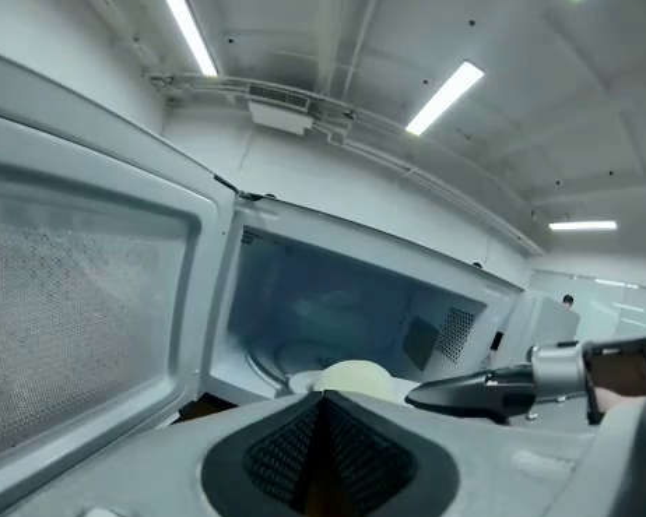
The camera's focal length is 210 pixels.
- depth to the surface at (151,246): 0.13 meters
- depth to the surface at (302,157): 3.44 meters
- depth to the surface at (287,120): 3.11 meters
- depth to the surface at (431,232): 3.57 meters
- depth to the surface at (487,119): 2.41 meters
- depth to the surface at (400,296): 0.44 meters
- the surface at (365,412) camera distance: 0.07 meters
